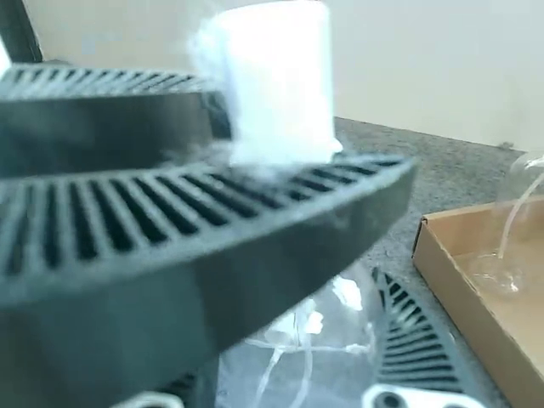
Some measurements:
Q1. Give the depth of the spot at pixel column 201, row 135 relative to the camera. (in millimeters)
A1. roughly 92mm

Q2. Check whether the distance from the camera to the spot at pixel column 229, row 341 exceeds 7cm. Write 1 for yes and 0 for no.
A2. 0

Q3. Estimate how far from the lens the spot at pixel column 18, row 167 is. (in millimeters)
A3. roughly 74mm

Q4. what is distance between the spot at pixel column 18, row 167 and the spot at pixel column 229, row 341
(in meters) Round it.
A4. roughly 0.06m

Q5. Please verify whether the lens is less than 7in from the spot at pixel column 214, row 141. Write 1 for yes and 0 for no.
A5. 1

